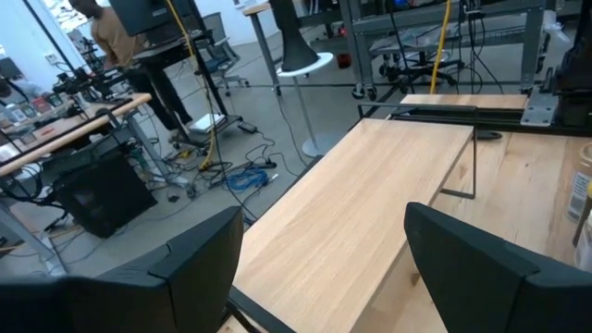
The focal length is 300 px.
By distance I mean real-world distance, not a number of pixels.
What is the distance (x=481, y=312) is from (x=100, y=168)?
254.4cm

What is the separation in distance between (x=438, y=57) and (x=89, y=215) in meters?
2.40

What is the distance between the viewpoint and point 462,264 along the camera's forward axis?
7.5cm

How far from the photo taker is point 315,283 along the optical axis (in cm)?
31.7

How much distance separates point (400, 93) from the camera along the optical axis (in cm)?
281.9

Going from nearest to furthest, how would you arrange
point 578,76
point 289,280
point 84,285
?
point 84,285
point 289,280
point 578,76

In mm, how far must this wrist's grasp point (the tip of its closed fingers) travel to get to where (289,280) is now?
244

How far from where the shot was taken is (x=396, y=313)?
1.357 ft

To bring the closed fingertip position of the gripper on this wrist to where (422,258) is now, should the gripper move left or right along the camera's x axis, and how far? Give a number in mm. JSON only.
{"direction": "right", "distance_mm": 29}

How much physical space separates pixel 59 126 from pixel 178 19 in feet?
3.85

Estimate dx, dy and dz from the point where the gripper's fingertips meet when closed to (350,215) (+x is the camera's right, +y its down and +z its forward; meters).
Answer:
(0.056, 0.039, 0.276)

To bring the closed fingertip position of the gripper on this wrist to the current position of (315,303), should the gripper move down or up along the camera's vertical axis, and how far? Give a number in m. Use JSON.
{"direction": "down", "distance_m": 0.114}

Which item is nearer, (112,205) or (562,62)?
(562,62)

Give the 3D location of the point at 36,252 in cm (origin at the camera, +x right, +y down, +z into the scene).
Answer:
(-206.0, 64.8, 233.4)

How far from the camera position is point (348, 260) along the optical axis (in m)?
0.33

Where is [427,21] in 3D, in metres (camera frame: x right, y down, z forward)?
(0.929, -1.062, 2.132)

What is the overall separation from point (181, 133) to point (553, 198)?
297.2 cm

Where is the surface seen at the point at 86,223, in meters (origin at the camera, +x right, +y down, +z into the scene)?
(-1.552, 0.393, 2.174)

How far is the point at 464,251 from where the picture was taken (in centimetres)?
7.4

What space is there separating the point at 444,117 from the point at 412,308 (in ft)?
1.73

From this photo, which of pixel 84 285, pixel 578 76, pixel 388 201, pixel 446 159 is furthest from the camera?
pixel 578 76

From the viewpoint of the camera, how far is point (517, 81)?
2193mm

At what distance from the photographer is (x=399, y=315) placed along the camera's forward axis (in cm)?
41.0

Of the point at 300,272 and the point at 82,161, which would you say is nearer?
the point at 300,272

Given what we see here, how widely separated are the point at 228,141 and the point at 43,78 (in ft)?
8.04

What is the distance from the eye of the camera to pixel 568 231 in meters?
0.44

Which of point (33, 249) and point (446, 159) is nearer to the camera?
point (446, 159)
